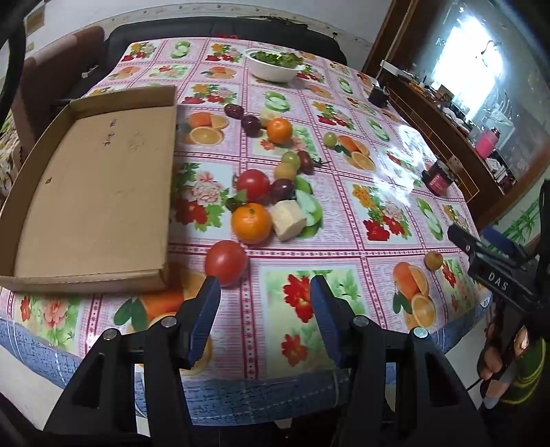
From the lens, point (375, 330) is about sixty-six millimetres away.
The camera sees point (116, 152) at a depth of two hundred three millimetres.
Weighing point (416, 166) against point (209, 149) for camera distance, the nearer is point (209, 149).
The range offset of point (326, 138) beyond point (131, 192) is one hundred twenty millimetres.
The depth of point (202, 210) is one hundred ninety-six millimetres.
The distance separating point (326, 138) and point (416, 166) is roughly two hundred forty-nine millimetres.
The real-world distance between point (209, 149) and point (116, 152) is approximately one hundred twenty-two millimetres.
